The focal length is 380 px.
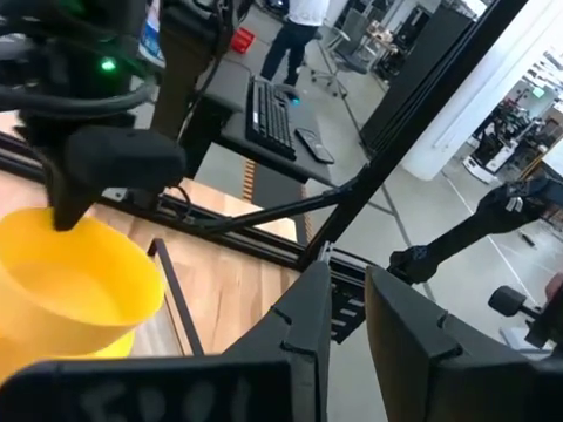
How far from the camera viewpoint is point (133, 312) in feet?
0.979

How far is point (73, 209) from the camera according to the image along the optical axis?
11.98 inches

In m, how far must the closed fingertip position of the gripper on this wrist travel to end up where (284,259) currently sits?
0.724

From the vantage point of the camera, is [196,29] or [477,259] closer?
[196,29]

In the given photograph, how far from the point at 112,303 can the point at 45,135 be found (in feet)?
0.442

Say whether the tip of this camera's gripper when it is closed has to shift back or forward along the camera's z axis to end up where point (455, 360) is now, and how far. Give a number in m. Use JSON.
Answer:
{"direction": "back", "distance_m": 0.053}

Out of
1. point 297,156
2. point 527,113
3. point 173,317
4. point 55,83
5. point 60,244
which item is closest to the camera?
point 55,83

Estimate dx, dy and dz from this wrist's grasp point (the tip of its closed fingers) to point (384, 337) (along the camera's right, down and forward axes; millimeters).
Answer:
(2, 8, -25)

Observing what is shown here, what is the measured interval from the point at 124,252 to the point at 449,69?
1.733ft

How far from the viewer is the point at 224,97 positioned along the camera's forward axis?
0.950m

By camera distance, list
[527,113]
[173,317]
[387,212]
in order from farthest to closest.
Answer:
[527,113], [387,212], [173,317]

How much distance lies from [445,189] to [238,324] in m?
4.595

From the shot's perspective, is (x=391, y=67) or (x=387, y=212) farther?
(x=391, y=67)

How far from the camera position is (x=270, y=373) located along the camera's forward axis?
0.035 meters

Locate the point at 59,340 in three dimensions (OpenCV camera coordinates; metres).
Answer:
(-0.139, 0.082, 0.250)

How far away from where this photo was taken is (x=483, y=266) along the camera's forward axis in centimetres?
354.9

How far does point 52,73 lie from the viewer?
0.246 m

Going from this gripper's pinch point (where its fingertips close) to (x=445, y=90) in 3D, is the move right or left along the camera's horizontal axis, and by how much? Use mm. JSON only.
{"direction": "right", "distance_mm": 243}

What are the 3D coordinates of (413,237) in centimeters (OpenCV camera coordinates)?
(116.7, 23.3, 325.5)

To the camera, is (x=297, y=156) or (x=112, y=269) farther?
(x=297, y=156)

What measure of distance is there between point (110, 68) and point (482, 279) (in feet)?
12.141

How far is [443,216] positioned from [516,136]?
1895 mm

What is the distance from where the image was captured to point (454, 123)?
401.8cm

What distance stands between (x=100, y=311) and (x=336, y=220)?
53.8 centimetres

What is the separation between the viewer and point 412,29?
4.642m

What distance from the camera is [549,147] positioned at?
4428 mm

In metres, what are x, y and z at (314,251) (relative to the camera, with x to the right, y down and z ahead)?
(0.074, 0.088, 0.824)
